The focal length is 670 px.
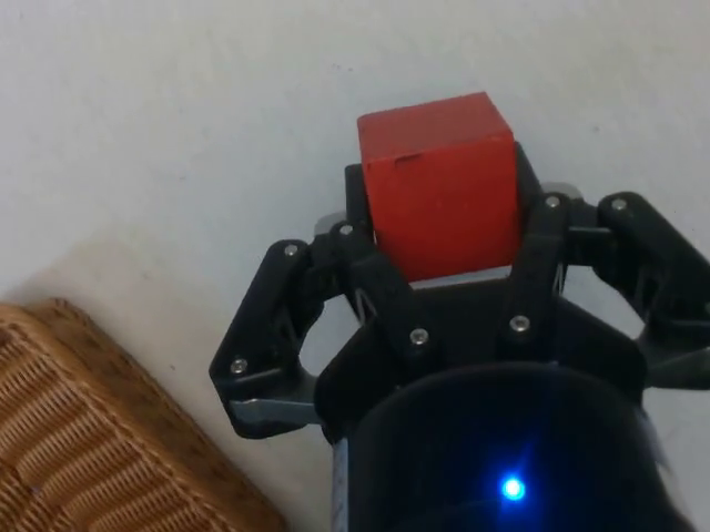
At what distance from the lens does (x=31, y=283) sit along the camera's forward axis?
0.435 m

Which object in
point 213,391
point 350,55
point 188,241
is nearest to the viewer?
point 350,55

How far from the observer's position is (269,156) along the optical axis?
0.381 metres

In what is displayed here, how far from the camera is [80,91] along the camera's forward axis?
1.232ft

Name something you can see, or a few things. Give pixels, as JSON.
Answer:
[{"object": "cube", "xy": [440, 182]}]

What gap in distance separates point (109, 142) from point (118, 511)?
27.4cm

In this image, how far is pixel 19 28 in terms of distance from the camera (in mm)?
364

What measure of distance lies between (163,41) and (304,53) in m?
0.075

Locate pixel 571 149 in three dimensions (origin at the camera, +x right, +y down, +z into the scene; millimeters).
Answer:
(114, -69, 361)

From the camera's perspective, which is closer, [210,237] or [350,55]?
[350,55]

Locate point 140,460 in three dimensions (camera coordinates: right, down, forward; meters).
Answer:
(-0.151, 0.128, 0.475)

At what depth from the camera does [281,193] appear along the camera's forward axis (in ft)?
1.278

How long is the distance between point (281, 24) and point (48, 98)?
140mm

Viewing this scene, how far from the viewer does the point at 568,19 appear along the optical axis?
1.093 feet

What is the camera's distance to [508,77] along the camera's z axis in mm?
348

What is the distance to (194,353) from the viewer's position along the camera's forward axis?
446 millimetres

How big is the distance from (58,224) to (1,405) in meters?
0.143

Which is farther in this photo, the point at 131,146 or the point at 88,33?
the point at 131,146
